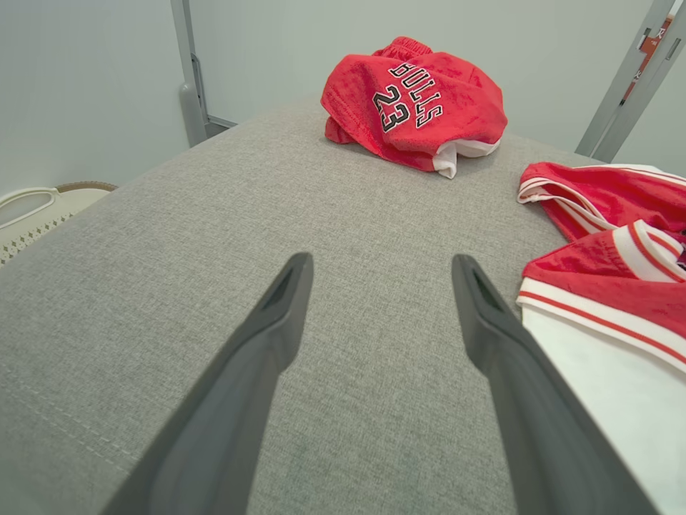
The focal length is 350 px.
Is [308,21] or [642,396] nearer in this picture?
[642,396]

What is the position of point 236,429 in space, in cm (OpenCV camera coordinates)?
(-1.9, 3.1, 6.5)

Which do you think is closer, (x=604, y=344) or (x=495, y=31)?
(x=604, y=344)

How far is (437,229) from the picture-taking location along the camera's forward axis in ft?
0.85

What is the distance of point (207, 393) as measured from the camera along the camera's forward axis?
0.07m

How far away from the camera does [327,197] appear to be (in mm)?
279

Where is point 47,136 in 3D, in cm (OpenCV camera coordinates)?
(-46.2, -19.0, 55.5)

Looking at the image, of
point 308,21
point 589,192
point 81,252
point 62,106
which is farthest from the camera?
point 308,21

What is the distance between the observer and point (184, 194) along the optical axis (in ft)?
0.92

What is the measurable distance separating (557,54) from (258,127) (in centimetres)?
58.6

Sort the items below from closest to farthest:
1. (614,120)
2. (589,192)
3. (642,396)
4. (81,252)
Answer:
(642,396) → (81,252) → (589,192) → (614,120)

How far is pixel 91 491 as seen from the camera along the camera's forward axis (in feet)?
0.53

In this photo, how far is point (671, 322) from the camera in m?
0.17

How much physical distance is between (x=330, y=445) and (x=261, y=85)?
93.7 cm

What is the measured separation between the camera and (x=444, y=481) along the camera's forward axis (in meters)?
0.16

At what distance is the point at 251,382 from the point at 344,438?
4.60 inches

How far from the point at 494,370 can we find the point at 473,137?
26.8cm

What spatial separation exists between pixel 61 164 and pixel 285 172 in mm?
513

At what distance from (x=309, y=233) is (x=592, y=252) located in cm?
18.5

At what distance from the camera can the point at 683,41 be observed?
50.6cm

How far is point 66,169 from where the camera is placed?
0.60 m

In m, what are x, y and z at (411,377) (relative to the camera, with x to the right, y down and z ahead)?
(0.036, 0.064, 0.184)

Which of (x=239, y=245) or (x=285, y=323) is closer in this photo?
(x=285, y=323)
